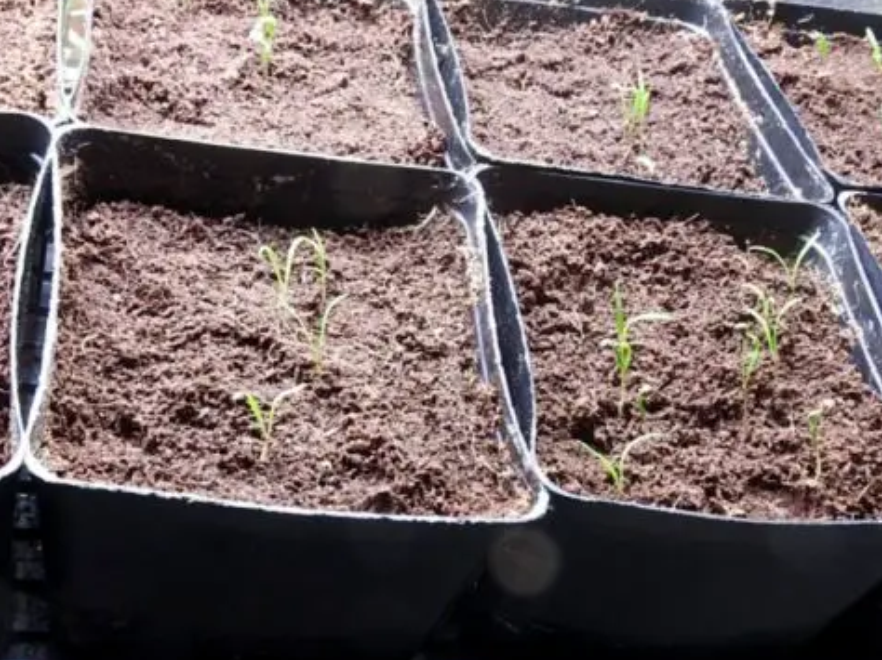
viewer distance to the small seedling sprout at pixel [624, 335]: 37 cm
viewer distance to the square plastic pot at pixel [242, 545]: 31 cm
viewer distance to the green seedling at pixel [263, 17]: 44 cm
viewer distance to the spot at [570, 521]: 32 cm
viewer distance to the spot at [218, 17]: 44 cm
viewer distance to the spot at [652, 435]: 35 cm
